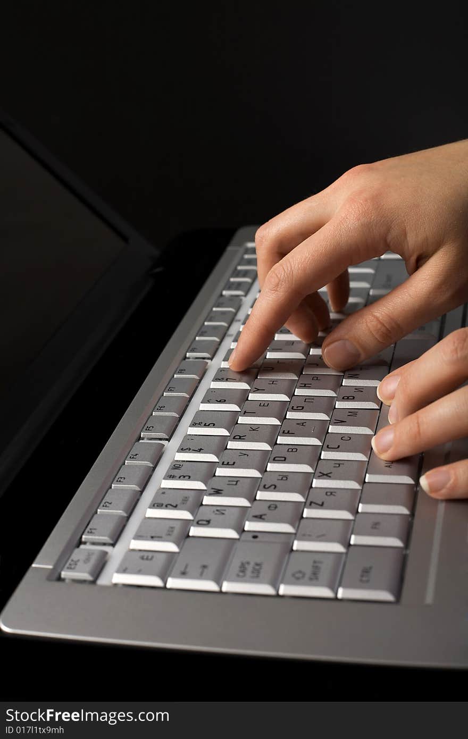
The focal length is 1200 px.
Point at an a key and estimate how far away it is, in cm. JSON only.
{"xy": [256, 568], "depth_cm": 41.0}
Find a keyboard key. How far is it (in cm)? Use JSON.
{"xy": [372, 574], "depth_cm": 40.3}
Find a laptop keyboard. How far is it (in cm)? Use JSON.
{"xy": [265, 467], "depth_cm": 46.2}
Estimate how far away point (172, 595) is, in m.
0.407
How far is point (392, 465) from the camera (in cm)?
45.4
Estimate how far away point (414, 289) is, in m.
0.519
